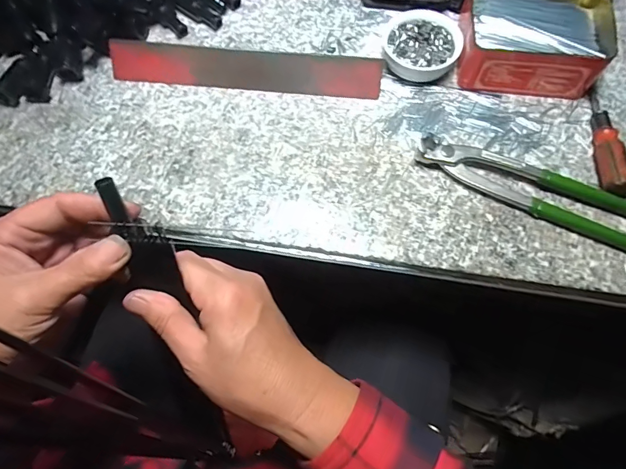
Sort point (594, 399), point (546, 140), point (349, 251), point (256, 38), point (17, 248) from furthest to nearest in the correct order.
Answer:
1. point (594, 399)
2. point (256, 38)
3. point (546, 140)
4. point (349, 251)
5. point (17, 248)

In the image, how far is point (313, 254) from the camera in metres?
0.335

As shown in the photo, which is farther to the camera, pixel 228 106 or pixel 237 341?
pixel 228 106

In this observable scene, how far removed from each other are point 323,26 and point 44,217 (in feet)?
1.081

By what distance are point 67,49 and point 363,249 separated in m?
0.342

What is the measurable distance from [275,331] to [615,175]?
0.979ft

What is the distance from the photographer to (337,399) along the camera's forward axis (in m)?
0.238

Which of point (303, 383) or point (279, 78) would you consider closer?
point (303, 383)

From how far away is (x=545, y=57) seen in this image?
1.153ft

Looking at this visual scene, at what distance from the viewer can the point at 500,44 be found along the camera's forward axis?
0.352m

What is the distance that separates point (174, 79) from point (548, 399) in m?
0.759

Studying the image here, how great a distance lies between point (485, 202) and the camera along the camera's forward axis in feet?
1.134

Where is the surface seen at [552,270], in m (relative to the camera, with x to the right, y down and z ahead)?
(0.189, 0.028, 0.322)

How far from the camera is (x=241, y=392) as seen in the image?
0.222 metres

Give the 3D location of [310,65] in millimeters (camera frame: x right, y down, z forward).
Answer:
(-2, -162, 391)

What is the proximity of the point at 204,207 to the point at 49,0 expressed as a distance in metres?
0.270

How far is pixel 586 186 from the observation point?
1.113 feet

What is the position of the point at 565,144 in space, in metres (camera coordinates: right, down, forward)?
(0.226, -0.080, 0.365)

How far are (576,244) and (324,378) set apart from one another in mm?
235

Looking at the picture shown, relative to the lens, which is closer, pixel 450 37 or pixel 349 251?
pixel 349 251

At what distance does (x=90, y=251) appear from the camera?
224 mm

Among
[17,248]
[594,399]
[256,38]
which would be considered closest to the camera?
[17,248]

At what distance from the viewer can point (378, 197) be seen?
0.350 meters
